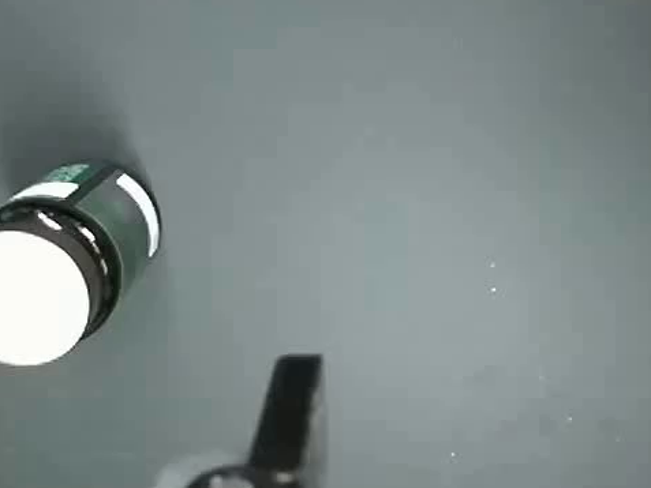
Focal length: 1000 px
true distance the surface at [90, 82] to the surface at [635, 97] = 25.9cm
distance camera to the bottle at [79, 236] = 40.6cm
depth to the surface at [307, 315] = 51.4cm
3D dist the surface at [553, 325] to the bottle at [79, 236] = 24.2cm
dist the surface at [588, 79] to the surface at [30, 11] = 26.3cm
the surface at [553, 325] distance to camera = 50.9cm
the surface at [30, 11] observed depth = 48.1cm
